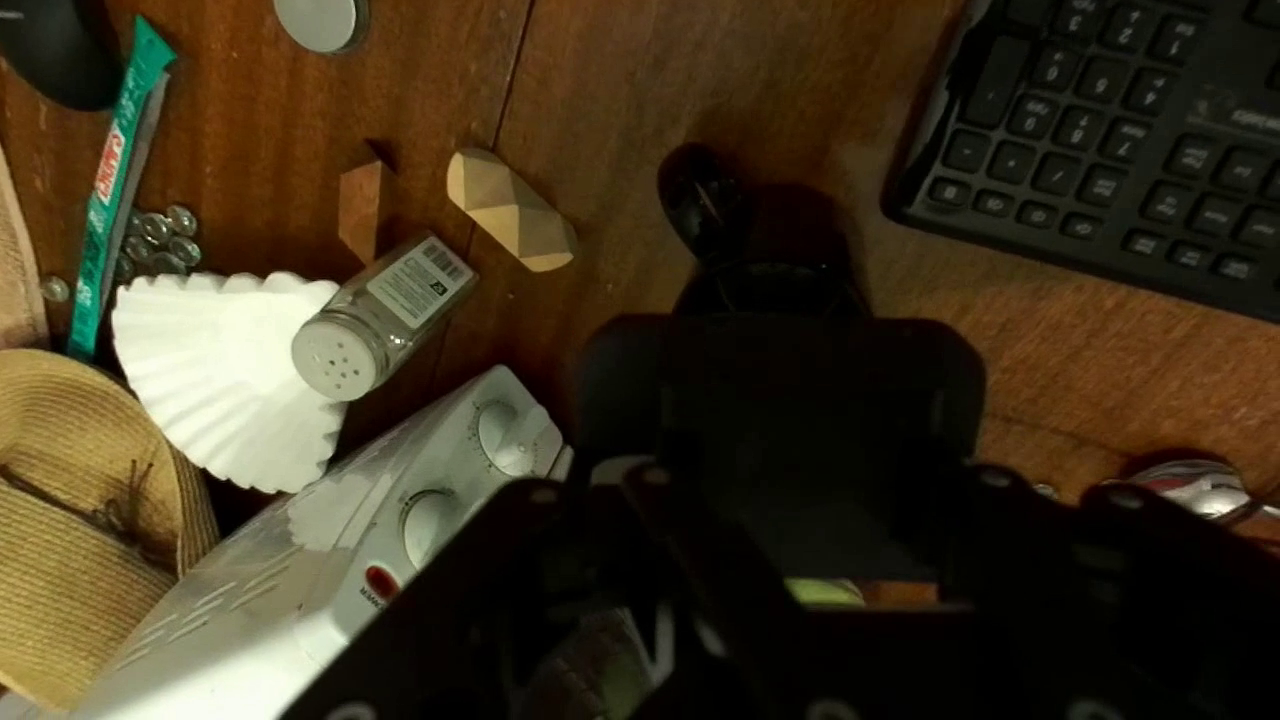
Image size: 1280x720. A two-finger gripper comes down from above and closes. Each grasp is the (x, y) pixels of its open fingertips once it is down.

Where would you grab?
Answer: [[450, 149], [582, 264]]

